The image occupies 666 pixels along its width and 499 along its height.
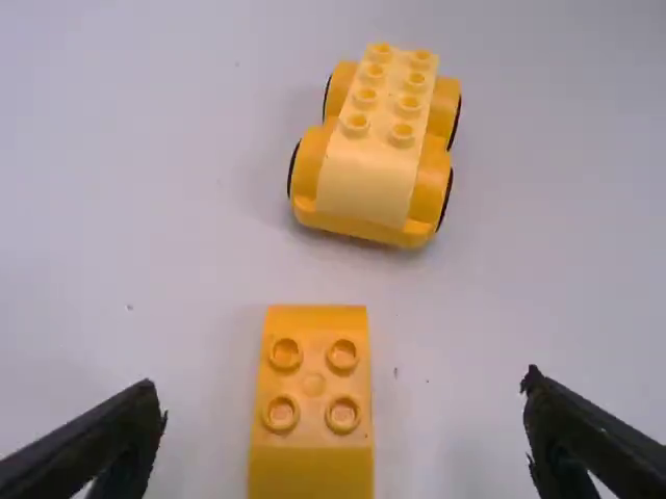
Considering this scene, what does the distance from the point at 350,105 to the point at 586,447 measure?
12.8cm

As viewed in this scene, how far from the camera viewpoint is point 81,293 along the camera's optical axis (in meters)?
0.150

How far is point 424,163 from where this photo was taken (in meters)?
0.144

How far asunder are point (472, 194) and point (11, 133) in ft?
0.729

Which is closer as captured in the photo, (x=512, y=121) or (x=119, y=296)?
(x=119, y=296)

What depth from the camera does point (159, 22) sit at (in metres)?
0.256

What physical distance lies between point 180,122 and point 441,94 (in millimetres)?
128

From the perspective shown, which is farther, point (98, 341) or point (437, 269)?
point (437, 269)

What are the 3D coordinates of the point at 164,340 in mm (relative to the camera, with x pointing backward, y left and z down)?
(-141, 62, 30)

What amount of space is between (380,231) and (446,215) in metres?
0.044

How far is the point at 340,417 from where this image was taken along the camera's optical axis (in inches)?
4.24

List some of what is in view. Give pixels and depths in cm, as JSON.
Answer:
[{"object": "yellow car", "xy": [365, 186], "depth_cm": 13.9}, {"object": "pale eight-stud brick", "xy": [377, 157], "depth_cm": 14.0}]

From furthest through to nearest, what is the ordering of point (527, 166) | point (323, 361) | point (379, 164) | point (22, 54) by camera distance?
point (22, 54), point (527, 166), point (379, 164), point (323, 361)

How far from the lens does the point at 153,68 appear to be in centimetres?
22.9

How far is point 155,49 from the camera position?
0.240 m

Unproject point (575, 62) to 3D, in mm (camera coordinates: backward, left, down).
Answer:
(-252, -147, -120)

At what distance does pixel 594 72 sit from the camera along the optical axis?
24.7cm

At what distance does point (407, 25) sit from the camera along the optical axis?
26.7cm
